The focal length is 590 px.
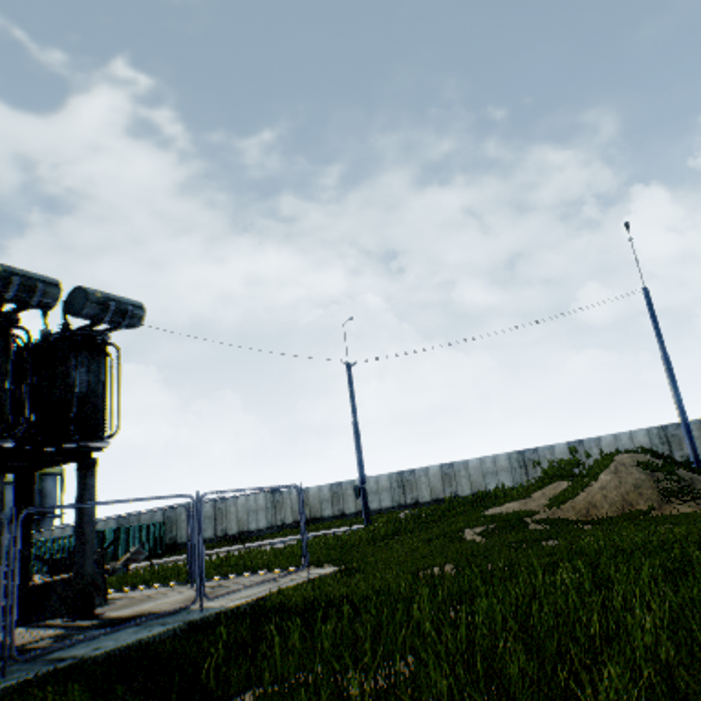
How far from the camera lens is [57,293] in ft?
46.7

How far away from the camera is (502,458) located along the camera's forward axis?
4800cm

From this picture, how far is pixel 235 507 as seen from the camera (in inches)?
1901

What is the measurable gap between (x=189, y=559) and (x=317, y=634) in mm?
11111

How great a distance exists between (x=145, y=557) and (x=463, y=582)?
3705 centimetres

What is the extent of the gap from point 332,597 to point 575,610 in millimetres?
5591

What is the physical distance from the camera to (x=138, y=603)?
614 inches

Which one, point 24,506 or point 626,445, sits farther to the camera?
point 626,445

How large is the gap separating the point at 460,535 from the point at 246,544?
88.9ft

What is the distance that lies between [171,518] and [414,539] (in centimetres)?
3546

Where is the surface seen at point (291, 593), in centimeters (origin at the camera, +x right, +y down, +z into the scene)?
(-104, 466, 1203)

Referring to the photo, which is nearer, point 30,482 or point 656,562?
point 656,562

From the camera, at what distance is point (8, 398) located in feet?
45.1

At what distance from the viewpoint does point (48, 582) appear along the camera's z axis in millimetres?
15833

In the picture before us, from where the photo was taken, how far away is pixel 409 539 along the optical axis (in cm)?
1730

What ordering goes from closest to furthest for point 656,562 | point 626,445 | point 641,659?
point 641,659 → point 656,562 → point 626,445

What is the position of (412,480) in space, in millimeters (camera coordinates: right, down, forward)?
(5697, 11082, 51699)

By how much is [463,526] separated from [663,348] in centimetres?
1114

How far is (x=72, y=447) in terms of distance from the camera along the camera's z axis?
15153mm

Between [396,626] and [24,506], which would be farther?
[24,506]

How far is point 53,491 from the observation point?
2641 inches

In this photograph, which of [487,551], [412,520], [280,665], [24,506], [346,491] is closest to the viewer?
[280,665]

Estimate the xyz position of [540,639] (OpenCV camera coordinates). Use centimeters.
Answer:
(153, 226, 470)
